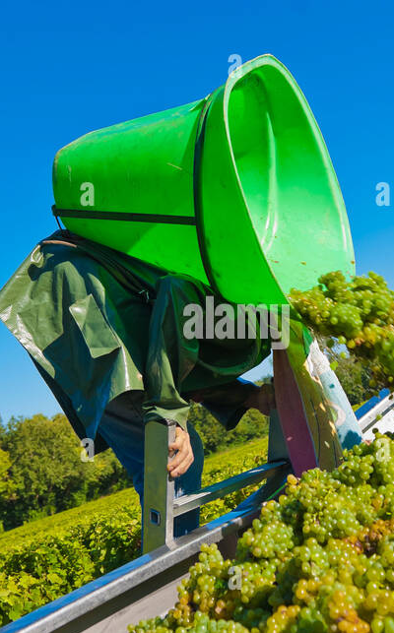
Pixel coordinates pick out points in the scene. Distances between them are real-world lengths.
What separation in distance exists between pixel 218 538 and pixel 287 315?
1.13m

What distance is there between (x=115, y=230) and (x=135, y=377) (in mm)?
688

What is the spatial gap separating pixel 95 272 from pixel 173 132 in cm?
70

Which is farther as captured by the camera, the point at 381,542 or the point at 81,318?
the point at 81,318

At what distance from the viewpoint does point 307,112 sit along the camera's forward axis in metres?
3.41

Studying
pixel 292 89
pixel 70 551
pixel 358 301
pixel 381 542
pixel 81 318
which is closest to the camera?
pixel 381 542

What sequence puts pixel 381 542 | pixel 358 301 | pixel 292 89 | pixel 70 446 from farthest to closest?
1. pixel 70 446
2. pixel 292 89
3. pixel 358 301
4. pixel 381 542

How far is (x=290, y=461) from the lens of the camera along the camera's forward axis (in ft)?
10.8

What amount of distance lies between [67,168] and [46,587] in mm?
4474

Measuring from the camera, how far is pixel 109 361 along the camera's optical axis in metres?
2.81

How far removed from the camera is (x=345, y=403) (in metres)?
3.07

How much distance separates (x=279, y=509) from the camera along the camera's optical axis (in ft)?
6.07

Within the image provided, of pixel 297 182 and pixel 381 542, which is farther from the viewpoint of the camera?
pixel 297 182

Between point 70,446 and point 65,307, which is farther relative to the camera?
point 70,446

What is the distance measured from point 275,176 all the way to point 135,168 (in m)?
1.16

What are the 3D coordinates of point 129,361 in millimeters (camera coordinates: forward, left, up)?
(2802, 295, -204)

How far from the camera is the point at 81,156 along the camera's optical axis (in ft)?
9.84

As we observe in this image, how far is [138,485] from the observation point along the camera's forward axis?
9.90ft

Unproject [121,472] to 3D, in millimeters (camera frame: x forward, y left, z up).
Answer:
(31408, 3763, -7840)

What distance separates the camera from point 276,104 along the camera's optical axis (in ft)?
11.5

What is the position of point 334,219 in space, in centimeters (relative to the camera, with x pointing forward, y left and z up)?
(357, -78, 55)

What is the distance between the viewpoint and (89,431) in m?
2.97

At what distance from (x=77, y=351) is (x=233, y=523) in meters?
1.04
